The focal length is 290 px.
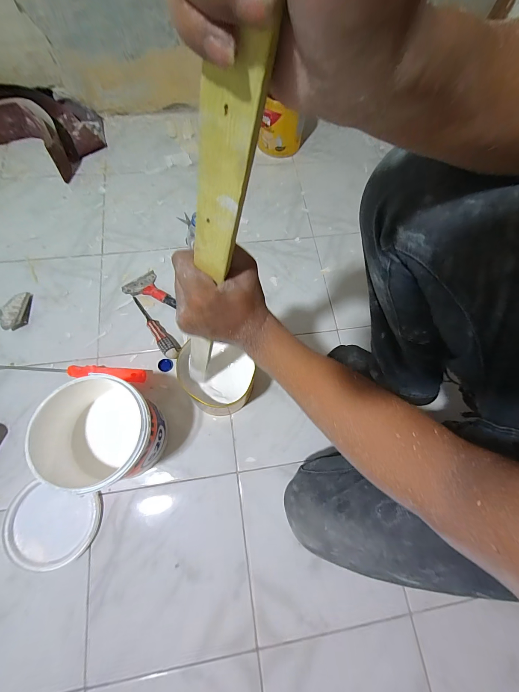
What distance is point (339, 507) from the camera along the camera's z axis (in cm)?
45.0

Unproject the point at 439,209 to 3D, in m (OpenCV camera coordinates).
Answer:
(0.178, -0.135, 0.283)

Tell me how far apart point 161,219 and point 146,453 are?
0.66 m

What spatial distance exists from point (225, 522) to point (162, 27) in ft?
4.34

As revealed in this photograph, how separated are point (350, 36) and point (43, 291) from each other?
882 mm

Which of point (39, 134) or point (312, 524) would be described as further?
point (39, 134)

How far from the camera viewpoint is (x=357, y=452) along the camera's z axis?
276 mm

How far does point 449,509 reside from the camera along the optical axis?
239mm

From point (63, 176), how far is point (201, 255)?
36.49 inches

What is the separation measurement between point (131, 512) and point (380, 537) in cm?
47.4

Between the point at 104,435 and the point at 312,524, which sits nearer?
the point at 312,524

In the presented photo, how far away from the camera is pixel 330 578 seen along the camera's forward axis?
0.56 m

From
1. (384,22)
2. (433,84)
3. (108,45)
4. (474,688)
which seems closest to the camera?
(384,22)

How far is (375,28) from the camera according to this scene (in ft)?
0.33

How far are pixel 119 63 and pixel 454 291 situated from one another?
116.1cm

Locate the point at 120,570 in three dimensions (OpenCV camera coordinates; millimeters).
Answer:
(-270, 437, 556)

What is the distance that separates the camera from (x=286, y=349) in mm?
298

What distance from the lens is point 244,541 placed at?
579 mm

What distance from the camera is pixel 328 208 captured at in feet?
2.93

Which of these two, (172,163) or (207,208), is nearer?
(207,208)

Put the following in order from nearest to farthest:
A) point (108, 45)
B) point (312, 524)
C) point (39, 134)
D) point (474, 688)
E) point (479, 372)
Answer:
1. point (479, 372)
2. point (312, 524)
3. point (474, 688)
4. point (108, 45)
5. point (39, 134)

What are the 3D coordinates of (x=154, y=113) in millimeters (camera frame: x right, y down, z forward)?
(-367, -813, 1002)

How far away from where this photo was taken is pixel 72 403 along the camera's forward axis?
56.7cm
